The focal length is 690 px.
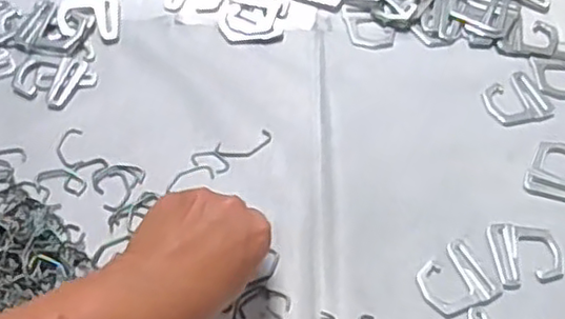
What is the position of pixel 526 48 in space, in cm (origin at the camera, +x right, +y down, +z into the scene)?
(21.4, -9.7, 59.6)

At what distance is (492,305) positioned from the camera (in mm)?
476

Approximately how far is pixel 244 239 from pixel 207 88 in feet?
0.650

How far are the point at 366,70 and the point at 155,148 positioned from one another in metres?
0.188

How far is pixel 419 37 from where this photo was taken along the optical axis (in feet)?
1.968

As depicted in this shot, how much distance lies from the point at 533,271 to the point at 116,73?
361 millimetres

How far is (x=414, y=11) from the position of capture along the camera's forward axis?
60.8 centimetres

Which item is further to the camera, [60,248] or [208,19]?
[208,19]

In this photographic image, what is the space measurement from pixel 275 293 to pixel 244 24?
246 millimetres

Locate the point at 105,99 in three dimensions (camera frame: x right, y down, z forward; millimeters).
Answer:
(-142, -48, 559)

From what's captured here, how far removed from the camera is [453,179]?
0.525 meters

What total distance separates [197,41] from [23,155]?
6.67 inches

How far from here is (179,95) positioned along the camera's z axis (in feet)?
1.848

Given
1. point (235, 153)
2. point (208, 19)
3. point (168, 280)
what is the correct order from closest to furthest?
point (168, 280) < point (235, 153) < point (208, 19)

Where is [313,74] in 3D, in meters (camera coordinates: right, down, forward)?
(0.026, -0.071, 0.576)

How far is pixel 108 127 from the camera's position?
54.3 cm

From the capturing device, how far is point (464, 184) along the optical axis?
0.523 m

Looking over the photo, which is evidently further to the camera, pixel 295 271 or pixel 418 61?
pixel 418 61

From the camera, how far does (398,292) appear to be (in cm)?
48.1

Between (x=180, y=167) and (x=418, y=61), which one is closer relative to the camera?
(x=180, y=167)

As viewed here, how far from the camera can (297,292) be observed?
0.477 m

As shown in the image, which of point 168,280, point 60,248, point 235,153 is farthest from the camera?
point 235,153

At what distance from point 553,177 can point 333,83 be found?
190 mm
